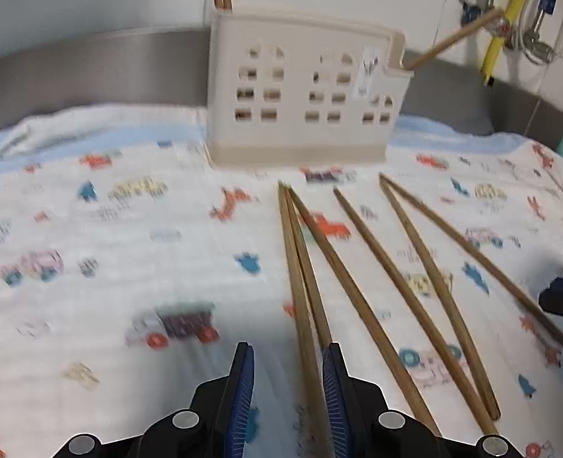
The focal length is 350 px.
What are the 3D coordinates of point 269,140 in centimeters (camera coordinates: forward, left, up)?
(30.6, 1.1, 8.0)

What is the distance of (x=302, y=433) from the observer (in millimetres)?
145

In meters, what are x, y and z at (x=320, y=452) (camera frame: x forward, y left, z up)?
(0.138, -0.018, -0.104)

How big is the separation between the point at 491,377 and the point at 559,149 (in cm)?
51.5

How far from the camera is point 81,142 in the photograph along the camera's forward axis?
1.051 ft

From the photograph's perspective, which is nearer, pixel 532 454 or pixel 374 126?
pixel 532 454

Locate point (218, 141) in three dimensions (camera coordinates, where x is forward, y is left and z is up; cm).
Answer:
(30.0, 5.5, 7.8)

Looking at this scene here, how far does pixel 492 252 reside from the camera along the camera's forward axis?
0.910ft

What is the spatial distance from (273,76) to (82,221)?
18.9 centimetres

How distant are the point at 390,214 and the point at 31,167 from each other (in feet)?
1.163

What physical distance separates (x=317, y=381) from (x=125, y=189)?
0.215 m

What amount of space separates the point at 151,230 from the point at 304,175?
150mm

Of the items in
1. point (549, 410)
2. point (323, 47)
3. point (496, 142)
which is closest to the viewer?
point (549, 410)

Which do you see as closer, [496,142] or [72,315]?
[72,315]

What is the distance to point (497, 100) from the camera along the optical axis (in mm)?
510

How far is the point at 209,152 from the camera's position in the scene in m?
0.319

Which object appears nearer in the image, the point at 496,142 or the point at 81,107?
the point at 81,107

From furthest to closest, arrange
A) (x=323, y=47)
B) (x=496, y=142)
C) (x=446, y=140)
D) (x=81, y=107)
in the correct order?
(x=496, y=142), (x=446, y=140), (x=81, y=107), (x=323, y=47)

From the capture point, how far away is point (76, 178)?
27.7 centimetres

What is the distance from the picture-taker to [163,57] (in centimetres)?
33.3

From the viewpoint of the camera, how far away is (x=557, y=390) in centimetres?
16.9

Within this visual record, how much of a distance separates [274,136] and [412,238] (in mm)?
148

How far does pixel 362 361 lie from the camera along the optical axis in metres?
0.180
